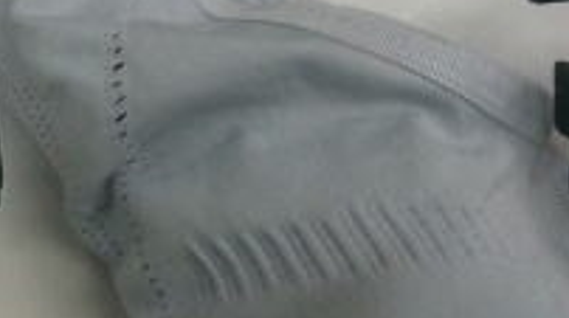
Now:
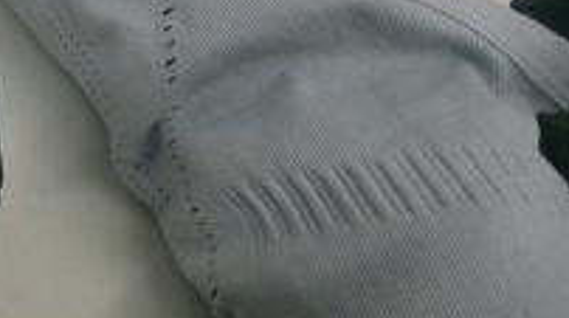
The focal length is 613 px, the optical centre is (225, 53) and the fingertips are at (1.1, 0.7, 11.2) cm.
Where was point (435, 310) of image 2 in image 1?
out of view
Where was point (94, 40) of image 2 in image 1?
[46, 95]
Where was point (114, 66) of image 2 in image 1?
[65, 121]
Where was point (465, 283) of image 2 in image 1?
out of view
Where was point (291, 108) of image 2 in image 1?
[241, 163]
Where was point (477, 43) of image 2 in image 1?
[430, 90]
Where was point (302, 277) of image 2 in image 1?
out of view
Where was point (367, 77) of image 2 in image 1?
[318, 129]
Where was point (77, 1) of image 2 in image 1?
[29, 56]
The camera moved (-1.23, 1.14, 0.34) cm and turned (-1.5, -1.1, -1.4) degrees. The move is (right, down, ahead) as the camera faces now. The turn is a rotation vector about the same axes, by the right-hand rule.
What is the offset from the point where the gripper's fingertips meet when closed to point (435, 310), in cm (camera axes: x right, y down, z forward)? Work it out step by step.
Same point in image 1: out of view, so can't triangulate
Depth: about 12.3 cm
Right of the camera = (x - centre x) * depth / focal length = (435 - 225) * 12.3 / 613 = 4.2 cm
Down from the camera = (y - centre y) * depth / focal length = (310 - 53) * 12.3 / 613 = 5.2 cm
Offset = (right, down, depth) - fingertips = (4.2, 5.2, 12.3) - (1.1, 0.7, 11.2) = (3.1, 4.5, 1.1) cm
Between the fingers? no
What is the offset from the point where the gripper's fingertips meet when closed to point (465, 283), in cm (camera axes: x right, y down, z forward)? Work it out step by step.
Same point in image 1: out of view, so can't triangulate
Depth: about 12.4 cm
Right of the camera = (x - centre x) * depth / focal length = (465 - 225) * 12.4 / 613 = 4.9 cm
Down from the camera = (y - centre y) * depth / focal length = (283 - 53) * 12.4 / 613 = 4.7 cm
Offset = (right, down, depth) - fingertips = (4.9, 4.7, 12.4) - (1.1, 0.7, 11.2) = (3.8, 4.0, 1.2) cm
Between the fingers? no
